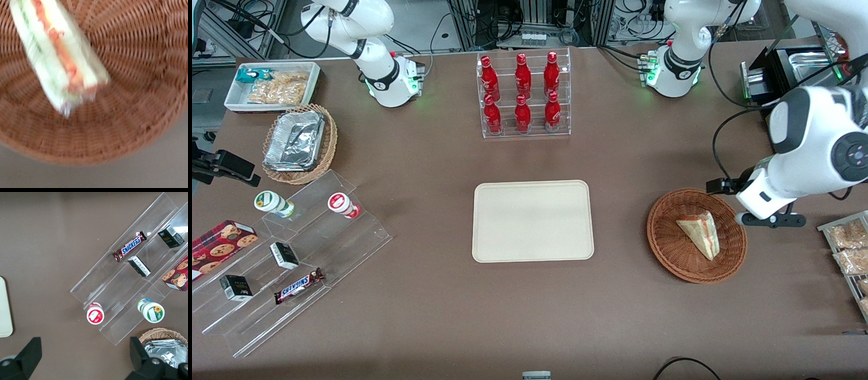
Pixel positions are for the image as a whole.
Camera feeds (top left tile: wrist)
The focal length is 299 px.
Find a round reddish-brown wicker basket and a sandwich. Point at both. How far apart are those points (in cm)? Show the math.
Round reddish-brown wicker basket: at (165, 12), depth ~ 34.4 cm
Sandwich: at (57, 55), depth ~ 27.9 cm
Gap across the image ~ 13.3 cm
Depth gap = 34.4 - 27.9 = 6.5 cm
Distance = sqrt(gap across the image**2 + depth gap**2) = sqrt(13.3**2 + 6.5**2) = 14.8 cm
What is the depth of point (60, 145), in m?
0.382
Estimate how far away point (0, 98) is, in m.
0.380
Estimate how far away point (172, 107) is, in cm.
34.7
